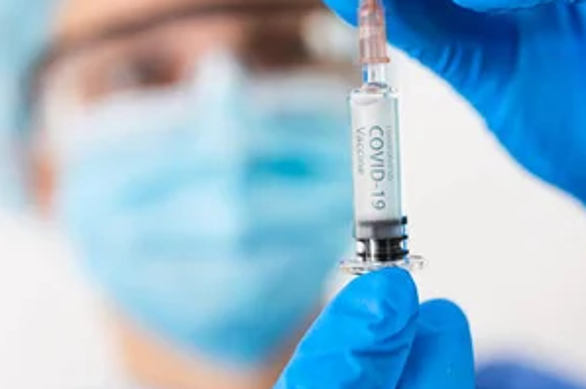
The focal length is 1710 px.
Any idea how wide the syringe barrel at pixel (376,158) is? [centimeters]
0.8 cm

